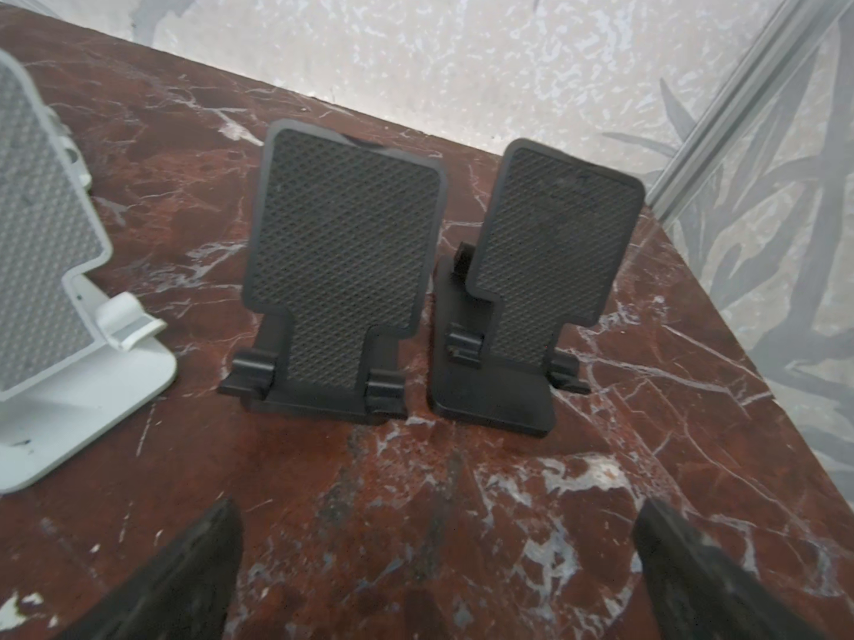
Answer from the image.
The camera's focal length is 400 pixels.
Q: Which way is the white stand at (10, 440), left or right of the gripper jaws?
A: Left.
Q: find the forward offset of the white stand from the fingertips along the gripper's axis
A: 3.7 centimeters.
